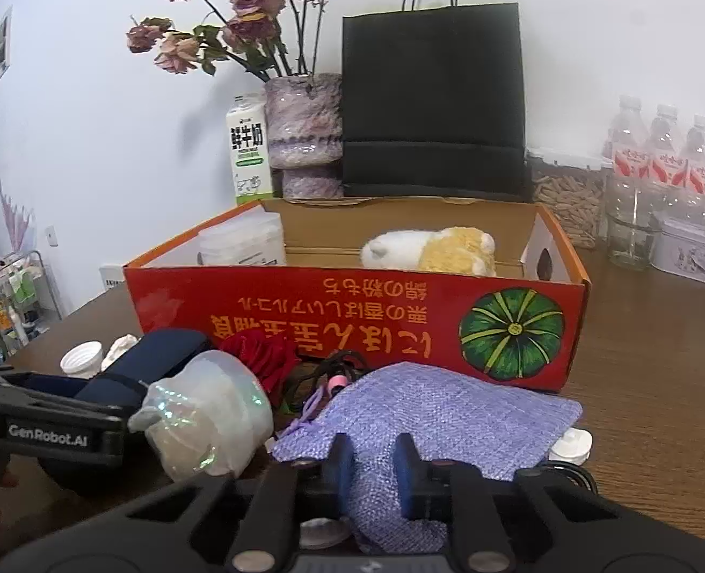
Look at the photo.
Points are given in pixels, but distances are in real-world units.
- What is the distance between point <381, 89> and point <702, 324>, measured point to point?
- 484 mm
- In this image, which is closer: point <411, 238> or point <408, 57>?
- point <411, 238>
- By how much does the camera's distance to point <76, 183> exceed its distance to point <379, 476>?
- 938 mm
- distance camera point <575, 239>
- 473 mm
